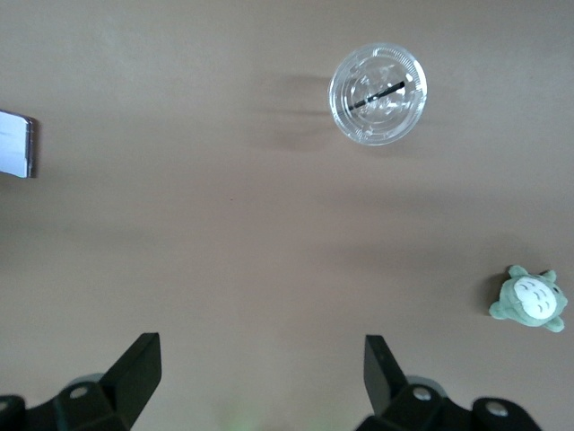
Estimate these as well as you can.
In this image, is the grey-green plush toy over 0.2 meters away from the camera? Yep
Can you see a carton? Nope
